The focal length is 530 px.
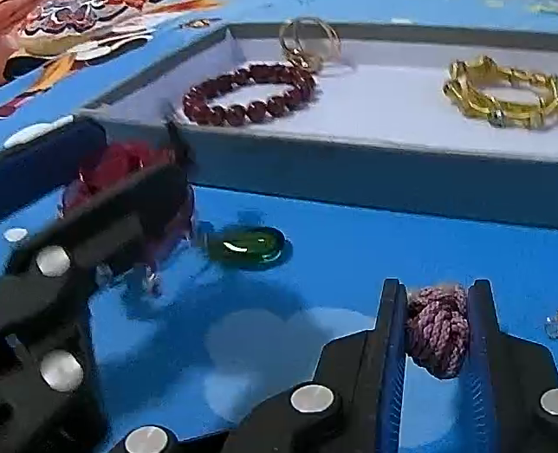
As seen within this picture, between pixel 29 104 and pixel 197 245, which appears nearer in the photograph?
pixel 197 245

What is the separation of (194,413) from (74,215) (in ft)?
0.23

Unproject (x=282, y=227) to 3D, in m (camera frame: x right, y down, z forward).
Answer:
(0.001, 0.000, 0.221)

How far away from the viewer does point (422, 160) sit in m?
0.19

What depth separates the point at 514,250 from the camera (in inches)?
7.23

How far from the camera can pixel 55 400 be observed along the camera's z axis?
0.255 feet

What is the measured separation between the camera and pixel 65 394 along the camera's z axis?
0.08 meters

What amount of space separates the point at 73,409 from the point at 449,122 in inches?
9.58

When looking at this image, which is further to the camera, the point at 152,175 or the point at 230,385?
the point at 230,385

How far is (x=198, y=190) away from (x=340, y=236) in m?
0.08

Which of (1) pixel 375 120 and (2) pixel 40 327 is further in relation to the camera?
(1) pixel 375 120

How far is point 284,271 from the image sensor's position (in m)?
0.20

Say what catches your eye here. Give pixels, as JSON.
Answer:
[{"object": "braided purple cord knot", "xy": [438, 331]}]

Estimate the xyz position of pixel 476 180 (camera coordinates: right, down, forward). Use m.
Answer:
(0.073, -0.017, 0.189)

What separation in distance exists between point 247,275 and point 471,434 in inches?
3.97

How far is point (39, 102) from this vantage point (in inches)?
16.31

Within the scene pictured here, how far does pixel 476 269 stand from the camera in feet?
0.59

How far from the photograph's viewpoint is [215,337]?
0.18 m
